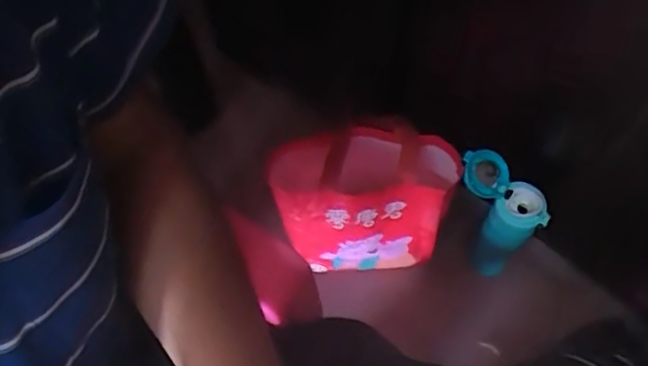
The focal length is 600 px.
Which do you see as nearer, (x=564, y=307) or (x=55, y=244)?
(x=55, y=244)

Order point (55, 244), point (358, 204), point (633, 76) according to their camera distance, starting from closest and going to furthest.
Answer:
point (55, 244), point (633, 76), point (358, 204)

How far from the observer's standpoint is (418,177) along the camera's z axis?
2.418 ft

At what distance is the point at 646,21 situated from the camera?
0.55 metres

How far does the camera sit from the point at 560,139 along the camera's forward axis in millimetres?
793

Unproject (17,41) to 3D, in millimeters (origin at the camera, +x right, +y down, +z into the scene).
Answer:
(-134, -62, 263)

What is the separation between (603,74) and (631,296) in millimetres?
349

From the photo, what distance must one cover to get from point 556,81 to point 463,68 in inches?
5.22

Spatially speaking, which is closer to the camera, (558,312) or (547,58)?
(547,58)

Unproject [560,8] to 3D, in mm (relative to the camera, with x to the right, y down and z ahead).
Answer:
(236, -173, 601)

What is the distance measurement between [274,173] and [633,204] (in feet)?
1.54

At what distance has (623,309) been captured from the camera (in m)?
0.86

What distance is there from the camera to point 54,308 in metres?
0.31

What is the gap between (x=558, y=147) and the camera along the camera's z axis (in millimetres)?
807

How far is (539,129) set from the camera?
2.648 feet

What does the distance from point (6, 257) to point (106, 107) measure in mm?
103

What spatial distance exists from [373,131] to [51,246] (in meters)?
0.53

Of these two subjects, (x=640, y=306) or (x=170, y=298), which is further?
(x=640, y=306)

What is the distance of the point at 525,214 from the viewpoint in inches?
29.37

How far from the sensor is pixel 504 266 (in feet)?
3.04

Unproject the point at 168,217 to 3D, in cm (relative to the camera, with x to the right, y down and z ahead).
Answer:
(-9.6, 2.1, 37.2)

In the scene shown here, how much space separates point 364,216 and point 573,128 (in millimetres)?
288

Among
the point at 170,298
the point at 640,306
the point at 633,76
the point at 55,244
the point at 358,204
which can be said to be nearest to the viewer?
the point at 55,244
